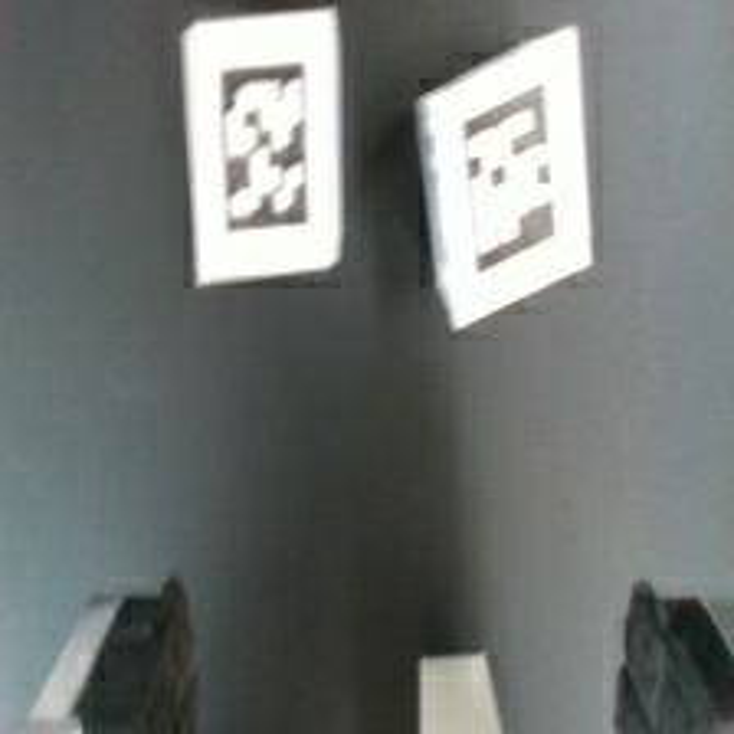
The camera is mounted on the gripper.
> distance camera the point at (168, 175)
Depth: 14.6 centimeters.
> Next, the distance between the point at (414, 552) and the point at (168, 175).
Looks like 9.7 centimeters.
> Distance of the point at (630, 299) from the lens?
Estimated at 15.5 centimeters.
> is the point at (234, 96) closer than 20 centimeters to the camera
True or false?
True
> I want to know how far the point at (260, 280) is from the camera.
It's 15.1 centimeters away.
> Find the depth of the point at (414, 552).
16.5 centimeters.
